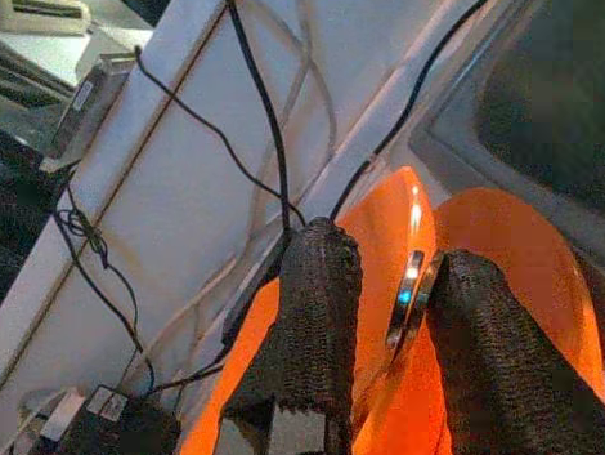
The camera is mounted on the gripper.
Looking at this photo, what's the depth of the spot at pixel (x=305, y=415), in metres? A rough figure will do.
I'd say 0.06 metres.

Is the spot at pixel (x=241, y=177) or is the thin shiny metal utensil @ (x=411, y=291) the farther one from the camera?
The spot at pixel (x=241, y=177) is more distant.

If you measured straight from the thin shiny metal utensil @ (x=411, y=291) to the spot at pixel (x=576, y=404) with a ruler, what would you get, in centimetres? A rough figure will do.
Roughly 4 centimetres.

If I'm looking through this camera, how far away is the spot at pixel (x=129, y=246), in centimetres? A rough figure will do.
Roughly 57 centimetres.

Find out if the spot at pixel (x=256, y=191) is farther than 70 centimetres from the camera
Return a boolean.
false

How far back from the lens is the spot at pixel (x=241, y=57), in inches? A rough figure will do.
Maybe 19 inches.

